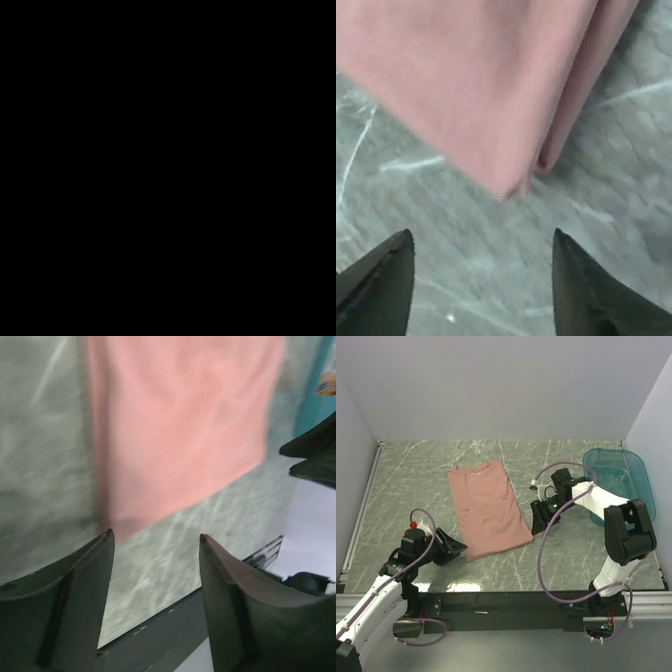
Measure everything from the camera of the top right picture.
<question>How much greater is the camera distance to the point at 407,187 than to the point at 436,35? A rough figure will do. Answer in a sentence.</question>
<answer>The depth of the point at 407,187 exceeds that of the point at 436,35 by 73 mm.</answer>
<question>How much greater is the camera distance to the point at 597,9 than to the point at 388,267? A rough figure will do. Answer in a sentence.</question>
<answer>The depth of the point at 597,9 exceeds that of the point at 388,267 by 26 mm.</answer>
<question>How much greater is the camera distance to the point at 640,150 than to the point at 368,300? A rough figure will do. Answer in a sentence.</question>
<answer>The depth of the point at 640,150 exceeds that of the point at 368,300 by 65 mm.</answer>
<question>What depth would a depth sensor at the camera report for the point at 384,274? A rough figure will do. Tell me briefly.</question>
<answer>The point at 384,274 sits 112 mm from the camera.</answer>
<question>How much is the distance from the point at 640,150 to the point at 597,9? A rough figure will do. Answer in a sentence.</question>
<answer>Measured in 3D, the distance from the point at 640,150 to the point at 597,9 is 47 mm.</answer>
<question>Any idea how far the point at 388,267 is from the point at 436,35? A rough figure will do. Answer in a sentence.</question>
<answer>From the point at 388,267 to the point at 436,35 it is 86 mm.</answer>
